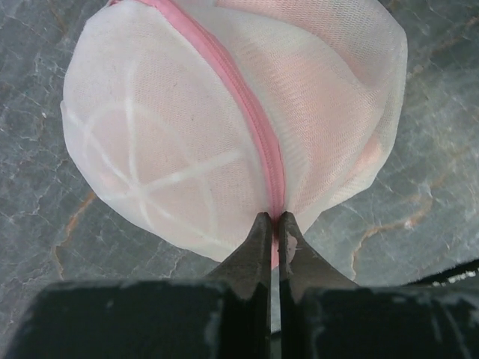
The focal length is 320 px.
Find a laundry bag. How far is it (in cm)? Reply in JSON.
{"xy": [232, 101], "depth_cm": 13.8}
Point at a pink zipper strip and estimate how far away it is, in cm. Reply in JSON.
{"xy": [201, 39], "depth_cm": 13.4}
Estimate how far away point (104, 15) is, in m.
0.14
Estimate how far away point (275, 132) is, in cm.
14.1
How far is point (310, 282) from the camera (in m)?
0.07
